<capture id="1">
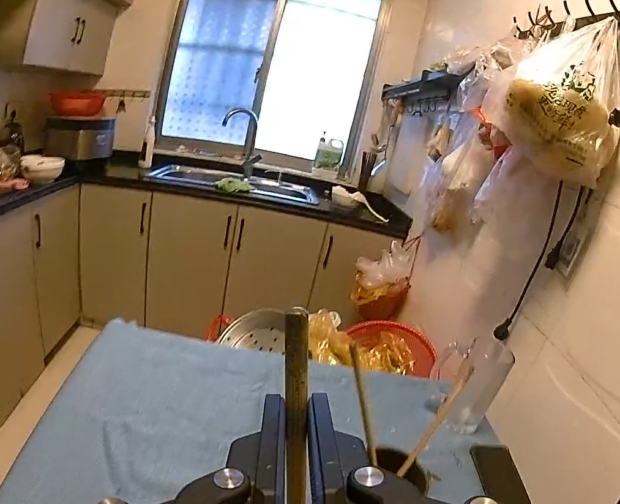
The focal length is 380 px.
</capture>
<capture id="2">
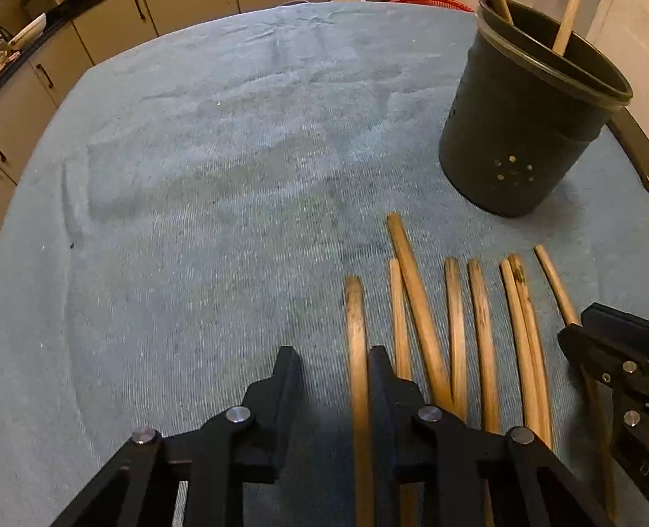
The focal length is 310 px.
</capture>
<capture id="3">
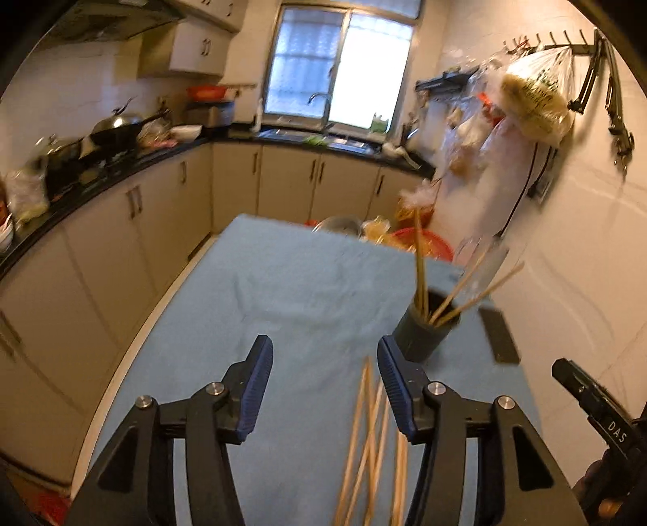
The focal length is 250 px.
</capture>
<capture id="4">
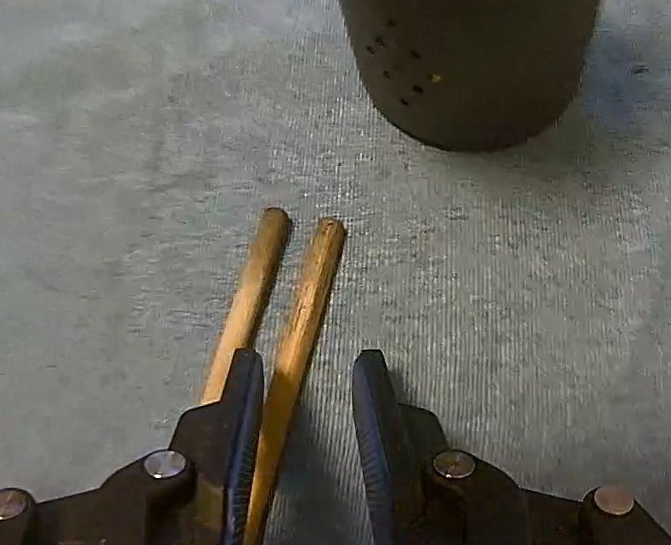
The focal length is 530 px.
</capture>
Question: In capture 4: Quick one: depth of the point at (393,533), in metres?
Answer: 0.07 m

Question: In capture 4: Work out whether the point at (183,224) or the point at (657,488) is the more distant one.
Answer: the point at (183,224)

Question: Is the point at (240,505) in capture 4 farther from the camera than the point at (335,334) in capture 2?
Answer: no

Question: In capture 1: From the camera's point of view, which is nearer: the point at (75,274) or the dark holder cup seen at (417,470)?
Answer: the dark holder cup seen at (417,470)

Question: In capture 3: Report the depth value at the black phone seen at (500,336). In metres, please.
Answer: 0.44 m

